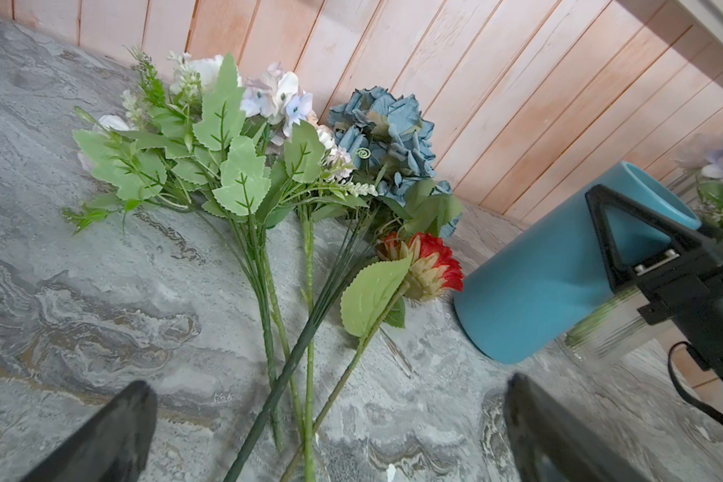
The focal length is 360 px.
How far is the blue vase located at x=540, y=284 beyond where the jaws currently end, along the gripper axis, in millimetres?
Approximately 199 millimetres.

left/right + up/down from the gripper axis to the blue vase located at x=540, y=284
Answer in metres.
Move 0.204 metres to the right and 0.135 metres down.

